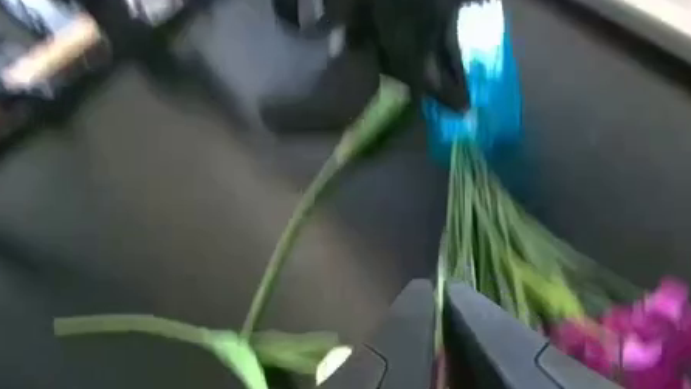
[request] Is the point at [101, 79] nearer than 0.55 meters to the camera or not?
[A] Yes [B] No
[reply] B
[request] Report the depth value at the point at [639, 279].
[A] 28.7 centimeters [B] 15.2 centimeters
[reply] A
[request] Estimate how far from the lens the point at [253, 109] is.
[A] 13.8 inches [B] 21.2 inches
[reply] B
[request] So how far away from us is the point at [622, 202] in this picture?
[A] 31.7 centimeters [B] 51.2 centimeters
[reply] A
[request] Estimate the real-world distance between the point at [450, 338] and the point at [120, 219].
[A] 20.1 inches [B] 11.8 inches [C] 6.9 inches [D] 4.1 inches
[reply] A
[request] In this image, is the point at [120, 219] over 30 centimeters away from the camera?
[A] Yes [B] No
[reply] A
